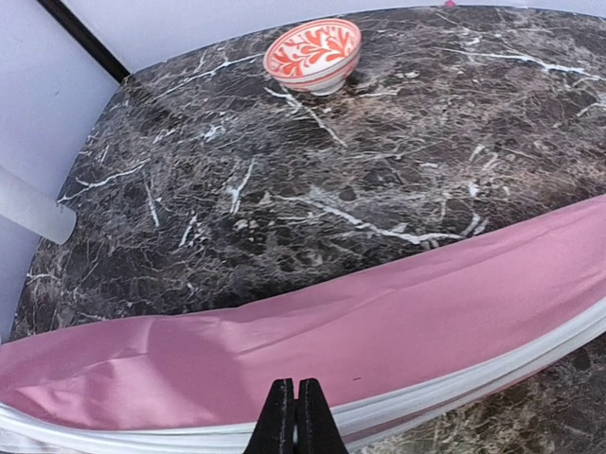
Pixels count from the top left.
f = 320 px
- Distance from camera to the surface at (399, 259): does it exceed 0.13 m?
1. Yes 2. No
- 1
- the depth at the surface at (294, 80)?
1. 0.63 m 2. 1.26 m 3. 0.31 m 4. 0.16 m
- 3
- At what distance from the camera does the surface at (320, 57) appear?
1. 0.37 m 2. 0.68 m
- 1
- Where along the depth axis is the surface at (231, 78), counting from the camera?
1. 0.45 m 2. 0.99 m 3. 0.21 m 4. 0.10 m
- 1
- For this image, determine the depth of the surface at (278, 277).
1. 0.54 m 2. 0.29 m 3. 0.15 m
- 2
